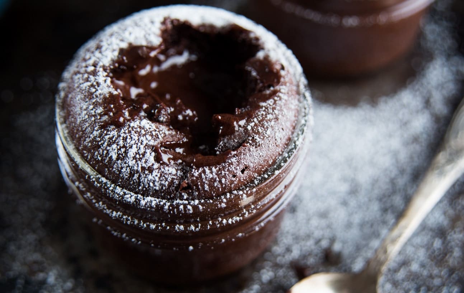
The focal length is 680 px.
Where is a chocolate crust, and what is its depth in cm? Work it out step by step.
Pixel: (148, 136)
Opposite edges: (59, 106), (300, 117)
Size in pixels = √((300 − 59)² + (117 − 106)²) = 241 px
Physical size ≈ 6.7 cm
Distance = focal length × physical size / size in pixels = 680 × 6.7 / 241 = 18.9 cm
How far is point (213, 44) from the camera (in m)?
0.21
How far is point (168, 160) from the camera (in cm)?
17.9
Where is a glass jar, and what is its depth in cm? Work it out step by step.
Pixel: (187, 220)
Opposite edges: (93, 225), (293, 194)
Size in pixels = √((293 − 93)² + (225 − 194)²) = 202 px
Physical size ≈ 5.7 cm
Distance = focal length × physical size / size in pixels = 680 × 5.7 / 202 = 19.2 cm
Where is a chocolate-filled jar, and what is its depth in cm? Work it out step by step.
Pixel: (183, 140)
Opposite edges: (179, 5), (188, 281)
Size in pixels = √((188 − 179)² + (281 − 5)²) = 276 px
Physical size ≈ 7.8 cm
Distance = focal length × physical size / size in pixels = 680 × 7.8 / 276 = 19.2 cm
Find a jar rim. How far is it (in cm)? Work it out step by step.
Pixel: (194, 204)
Opposite edges: (85, 200), (309, 133)
Size in pixels = √((309 − 85)² + (200 − 133)²) = 234 px
Physical size ≈ 6.4 cm
Distance = focal length × physical size / size in pixels = 680 × 6.4 / 234 = 18.6 cm
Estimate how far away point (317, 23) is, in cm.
24.9
